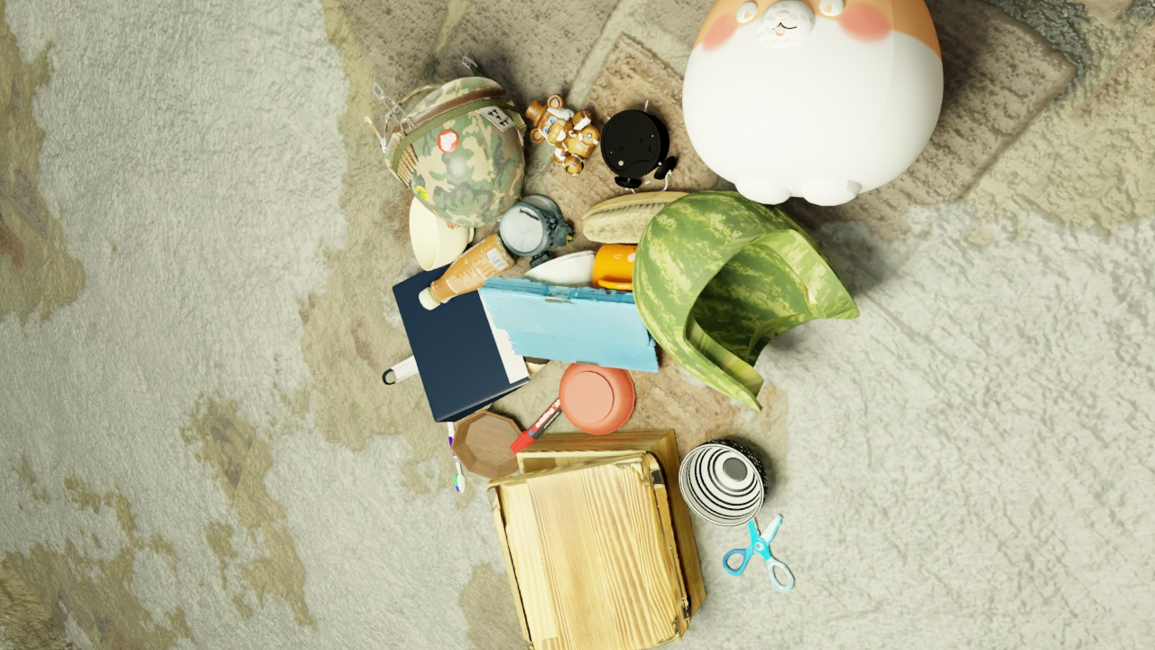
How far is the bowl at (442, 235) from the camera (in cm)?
128.0
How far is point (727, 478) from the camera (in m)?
1.11
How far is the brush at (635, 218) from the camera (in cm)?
111.5
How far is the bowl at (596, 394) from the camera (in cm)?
123.0
